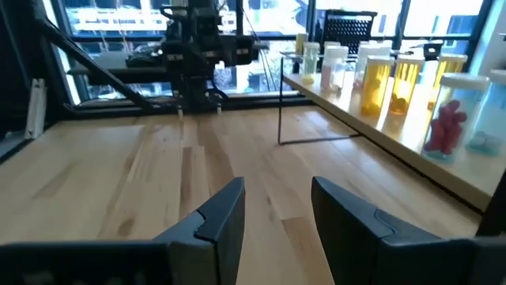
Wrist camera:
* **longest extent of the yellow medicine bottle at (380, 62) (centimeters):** 6.2
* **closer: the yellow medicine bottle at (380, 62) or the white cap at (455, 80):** white cap
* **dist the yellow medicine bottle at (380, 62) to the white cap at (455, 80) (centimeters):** 9.5
